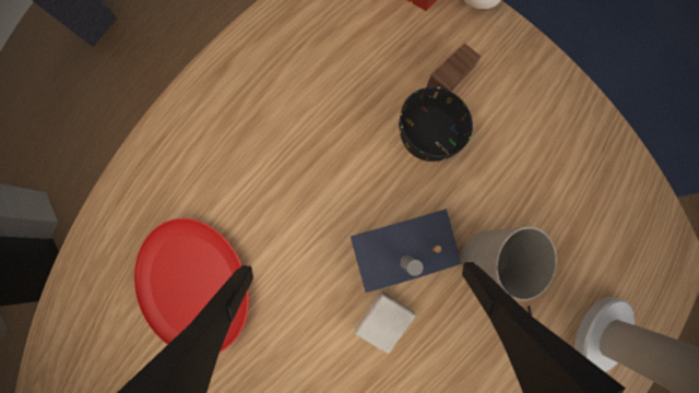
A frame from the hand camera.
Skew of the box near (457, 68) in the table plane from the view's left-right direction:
46 degrees
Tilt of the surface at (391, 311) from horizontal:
0 degrees
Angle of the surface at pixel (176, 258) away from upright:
90 degrees
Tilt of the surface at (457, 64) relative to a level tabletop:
0 degrees
